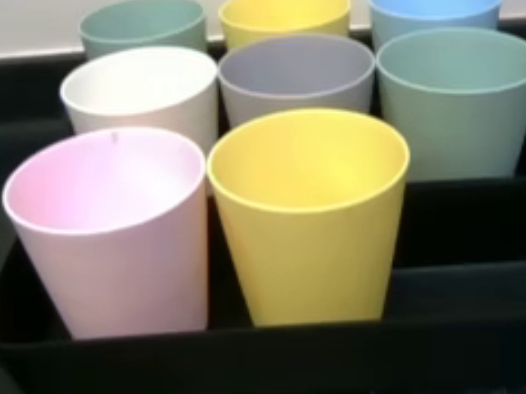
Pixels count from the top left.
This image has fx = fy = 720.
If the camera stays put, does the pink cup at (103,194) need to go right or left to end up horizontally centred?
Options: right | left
right
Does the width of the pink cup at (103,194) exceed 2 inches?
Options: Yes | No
Yes
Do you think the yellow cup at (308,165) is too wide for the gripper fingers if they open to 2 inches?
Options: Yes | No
Yes
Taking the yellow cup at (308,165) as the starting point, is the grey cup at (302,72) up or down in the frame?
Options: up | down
up
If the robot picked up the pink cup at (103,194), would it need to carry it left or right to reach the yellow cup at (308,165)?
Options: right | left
right
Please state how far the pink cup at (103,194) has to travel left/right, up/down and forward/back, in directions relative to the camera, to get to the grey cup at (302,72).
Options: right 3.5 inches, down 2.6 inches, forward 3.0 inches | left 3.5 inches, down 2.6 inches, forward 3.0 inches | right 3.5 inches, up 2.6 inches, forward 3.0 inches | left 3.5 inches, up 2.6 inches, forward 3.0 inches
right 3.5 inches, up 2.6 inches, forward 3.0 inches
